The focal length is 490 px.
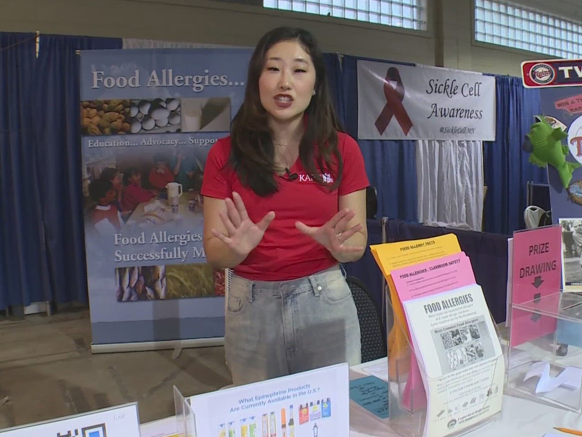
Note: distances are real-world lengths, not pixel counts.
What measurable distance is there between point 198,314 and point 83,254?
4.77 feet

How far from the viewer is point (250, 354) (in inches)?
42.7

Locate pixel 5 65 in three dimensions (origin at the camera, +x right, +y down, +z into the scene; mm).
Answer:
(-2263, -1208, 3960)

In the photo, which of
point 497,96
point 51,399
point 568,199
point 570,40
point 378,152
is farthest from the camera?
point 570,40

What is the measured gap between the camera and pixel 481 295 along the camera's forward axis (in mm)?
883

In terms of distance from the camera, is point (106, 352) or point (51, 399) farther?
point (106, 352)

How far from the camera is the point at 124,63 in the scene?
3236 millimetres

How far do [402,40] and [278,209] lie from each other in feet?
18.7

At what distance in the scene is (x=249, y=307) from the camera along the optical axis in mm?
1077

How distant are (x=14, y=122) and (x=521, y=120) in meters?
5.84

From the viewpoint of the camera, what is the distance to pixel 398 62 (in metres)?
5.28

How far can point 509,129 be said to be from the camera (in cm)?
633

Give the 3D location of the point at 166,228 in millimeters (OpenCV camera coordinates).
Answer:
(-822, 69, 3289)

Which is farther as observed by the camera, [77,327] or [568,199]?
[77,327]

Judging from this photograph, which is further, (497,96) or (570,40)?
(570,40)

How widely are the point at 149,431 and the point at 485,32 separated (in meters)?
7.39

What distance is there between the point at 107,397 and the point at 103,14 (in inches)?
135

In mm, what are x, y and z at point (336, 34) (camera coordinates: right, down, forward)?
(523, -2099, 5588)

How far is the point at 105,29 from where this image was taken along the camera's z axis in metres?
4.54

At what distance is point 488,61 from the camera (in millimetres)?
6890

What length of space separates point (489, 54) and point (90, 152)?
19.1 feet

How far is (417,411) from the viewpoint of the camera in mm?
830

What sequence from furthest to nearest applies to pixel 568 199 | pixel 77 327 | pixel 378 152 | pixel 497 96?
pixel 497 96
pixel 378 152
pixel 77 327
pixel 568 199
